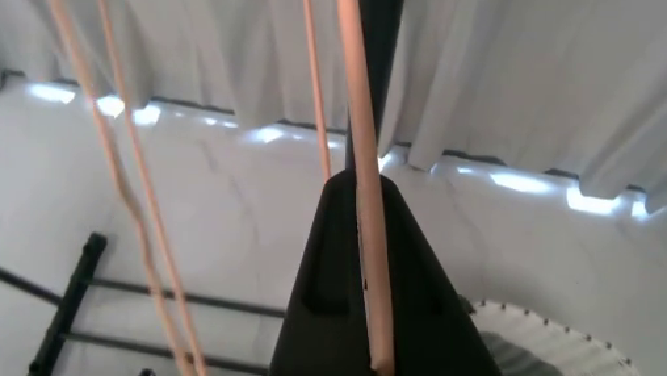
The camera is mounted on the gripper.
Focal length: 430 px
3D dist the spot at (447, 245) to the spot at (426, 3):
0.6 metres
3D dist the spot at (67, 104) to the spot at (662, 109):
1.7 metres
3D dist the spot at (599, 200) to the spot at (588, 228):
0.1 metres
